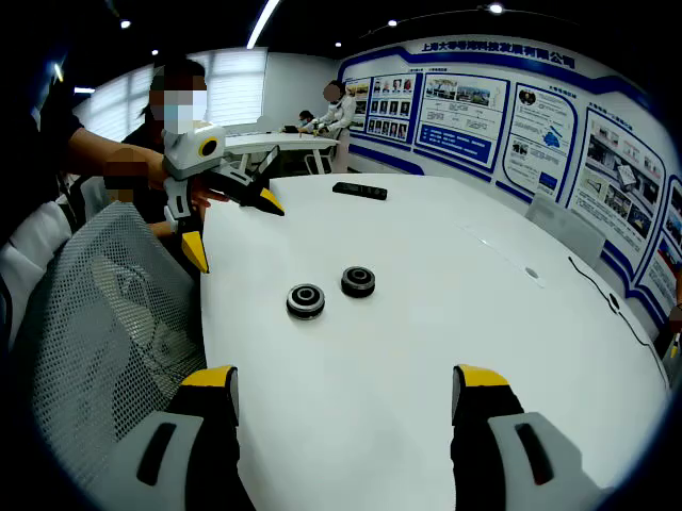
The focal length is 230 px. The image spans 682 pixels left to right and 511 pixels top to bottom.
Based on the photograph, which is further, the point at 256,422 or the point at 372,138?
the point at 372,138

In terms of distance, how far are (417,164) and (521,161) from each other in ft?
4.494

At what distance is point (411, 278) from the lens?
0.327 m

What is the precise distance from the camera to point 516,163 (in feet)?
4.935

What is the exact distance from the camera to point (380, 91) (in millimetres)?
2587

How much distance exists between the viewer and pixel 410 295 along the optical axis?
296 mm

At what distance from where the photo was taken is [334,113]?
6.931 ft

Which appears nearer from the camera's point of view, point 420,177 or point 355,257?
point 355,257

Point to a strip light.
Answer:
(263, 21)

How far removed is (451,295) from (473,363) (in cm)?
11.7

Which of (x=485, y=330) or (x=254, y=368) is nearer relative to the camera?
(x=254, y=368)

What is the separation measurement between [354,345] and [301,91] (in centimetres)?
447.3

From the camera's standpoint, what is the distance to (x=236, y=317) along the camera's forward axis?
0.229 meters

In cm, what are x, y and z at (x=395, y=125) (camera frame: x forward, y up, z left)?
(260.7, 189.8, -68.9)

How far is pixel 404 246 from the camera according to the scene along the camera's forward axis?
0.403 m

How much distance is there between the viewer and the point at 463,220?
22.42 inches

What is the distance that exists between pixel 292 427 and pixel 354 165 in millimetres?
3932

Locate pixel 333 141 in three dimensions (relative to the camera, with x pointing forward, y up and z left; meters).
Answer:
(1.924, 1.174, 0.117)
